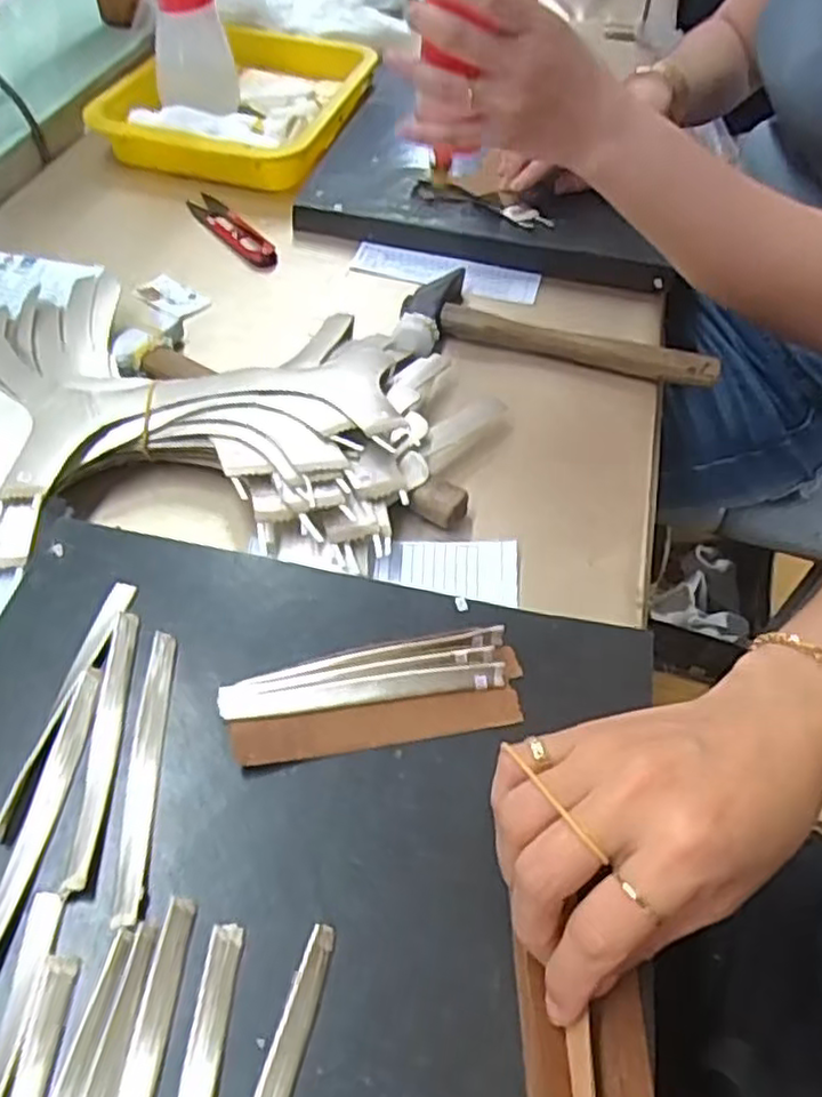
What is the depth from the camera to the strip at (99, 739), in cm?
32.4
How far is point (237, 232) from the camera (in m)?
0.609
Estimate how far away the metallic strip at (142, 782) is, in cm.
31.9
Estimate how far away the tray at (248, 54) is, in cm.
72.4
